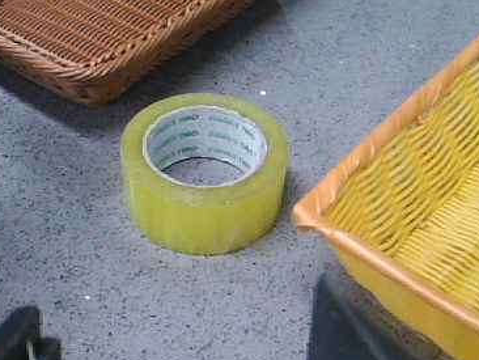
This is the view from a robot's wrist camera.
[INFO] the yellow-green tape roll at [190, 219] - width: 0.102 m
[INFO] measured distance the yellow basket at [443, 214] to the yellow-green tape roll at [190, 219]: 0.168 m
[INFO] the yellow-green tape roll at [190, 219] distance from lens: 0.395 m
